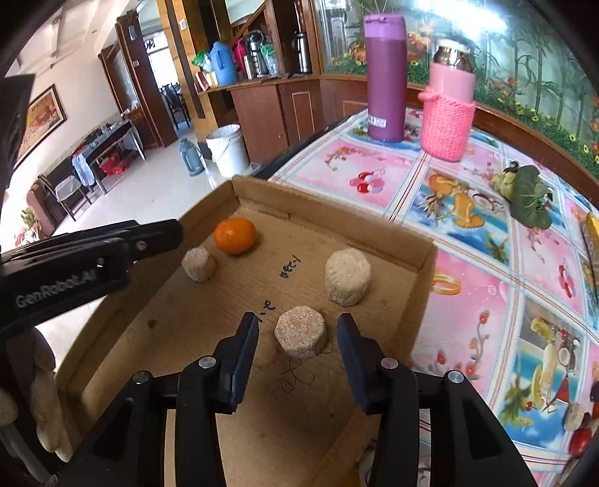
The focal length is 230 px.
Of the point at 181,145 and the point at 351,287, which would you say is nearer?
the point at 351,287

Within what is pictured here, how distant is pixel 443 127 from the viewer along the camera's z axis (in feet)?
0.763

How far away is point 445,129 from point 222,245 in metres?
0.321

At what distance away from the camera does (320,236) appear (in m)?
0.201

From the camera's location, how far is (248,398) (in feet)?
0.412

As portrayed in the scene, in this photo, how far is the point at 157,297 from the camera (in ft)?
0.608

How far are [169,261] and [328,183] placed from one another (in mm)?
195

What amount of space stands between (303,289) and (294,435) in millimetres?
104

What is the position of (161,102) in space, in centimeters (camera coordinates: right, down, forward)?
(-199.1, -231.0, 239.1)

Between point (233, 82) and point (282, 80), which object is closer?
point (282, 80)

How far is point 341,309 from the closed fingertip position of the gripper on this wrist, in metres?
0.042

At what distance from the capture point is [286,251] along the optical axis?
0.643ft

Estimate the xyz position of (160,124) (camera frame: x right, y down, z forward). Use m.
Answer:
(-2.025, -1.999, 2.572)

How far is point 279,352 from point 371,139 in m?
0.339

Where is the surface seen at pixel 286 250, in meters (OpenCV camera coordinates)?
(-0.008, -0.007, 0.197)

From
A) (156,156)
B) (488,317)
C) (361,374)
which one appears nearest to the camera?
(361,374)

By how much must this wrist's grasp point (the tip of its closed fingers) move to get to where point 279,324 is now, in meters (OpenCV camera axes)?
(-0.011, 0.003, 0.005)

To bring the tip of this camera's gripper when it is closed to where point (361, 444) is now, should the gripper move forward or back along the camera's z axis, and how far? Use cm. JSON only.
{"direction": "back", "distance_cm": 5.0}

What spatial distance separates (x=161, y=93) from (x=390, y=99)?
384.6 cm

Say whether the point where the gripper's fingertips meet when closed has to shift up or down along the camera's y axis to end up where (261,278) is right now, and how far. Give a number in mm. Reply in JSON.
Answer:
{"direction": "up", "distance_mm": 21}

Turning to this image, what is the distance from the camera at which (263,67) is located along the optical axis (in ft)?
3.798

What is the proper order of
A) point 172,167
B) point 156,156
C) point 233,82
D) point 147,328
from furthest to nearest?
point 156,156, point 172,167, point 233,82, point 147,328

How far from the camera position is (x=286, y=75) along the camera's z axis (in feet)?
3.485

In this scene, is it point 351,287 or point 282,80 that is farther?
point 282,80

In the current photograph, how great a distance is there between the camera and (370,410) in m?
0.060

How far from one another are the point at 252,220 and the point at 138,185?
2752 millimetres

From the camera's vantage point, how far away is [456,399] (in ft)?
0.162
